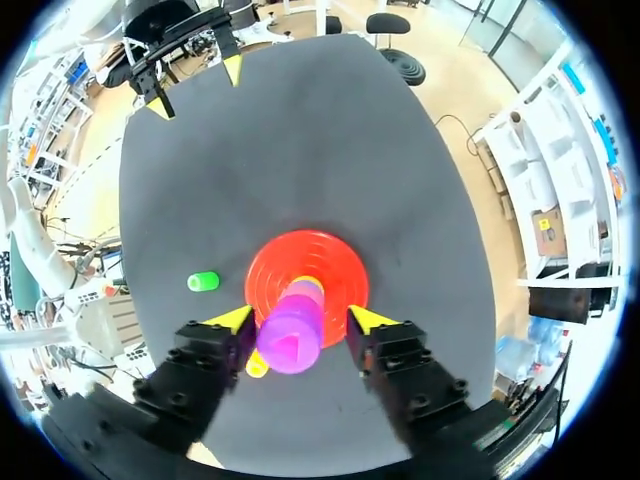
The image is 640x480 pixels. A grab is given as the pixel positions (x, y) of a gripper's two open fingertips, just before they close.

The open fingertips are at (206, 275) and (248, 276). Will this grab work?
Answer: No

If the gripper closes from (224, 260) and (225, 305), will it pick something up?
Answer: No

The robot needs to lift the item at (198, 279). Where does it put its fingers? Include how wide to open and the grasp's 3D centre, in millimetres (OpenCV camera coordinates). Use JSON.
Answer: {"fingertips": [[203, 265], [209, 296]], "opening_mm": 45, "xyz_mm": [-148, 69, 278]}

